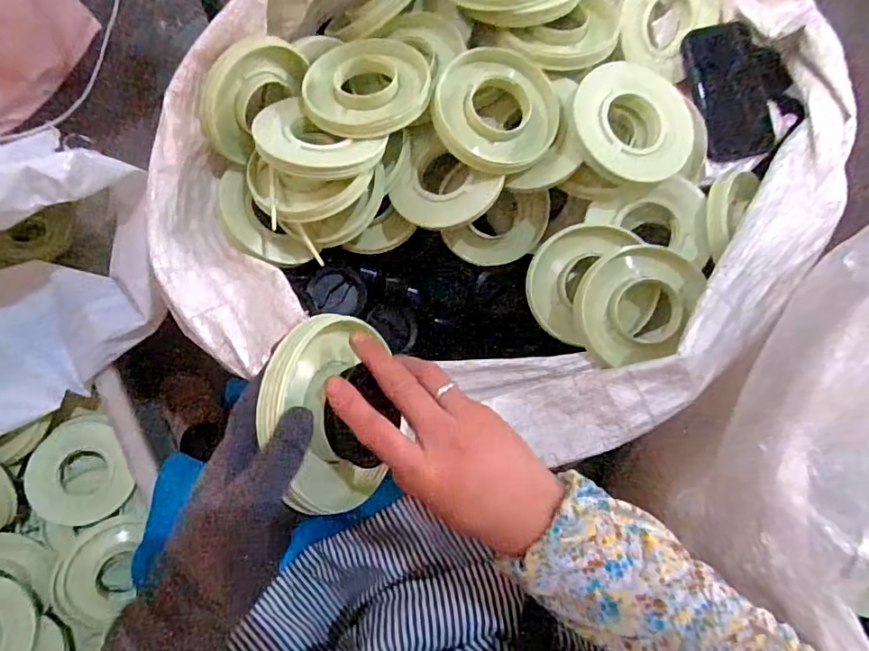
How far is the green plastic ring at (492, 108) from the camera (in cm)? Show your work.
Edge pixels: (431, 110), (560, 110)
Actual span: about 13.2 cm
Span in the image = 560 - 431 = 129 px
Focal length: about 510 px
Distance from the camera = focal length * actual span / span in the image = 510 * 13.2 / 129 = 52.2 cm
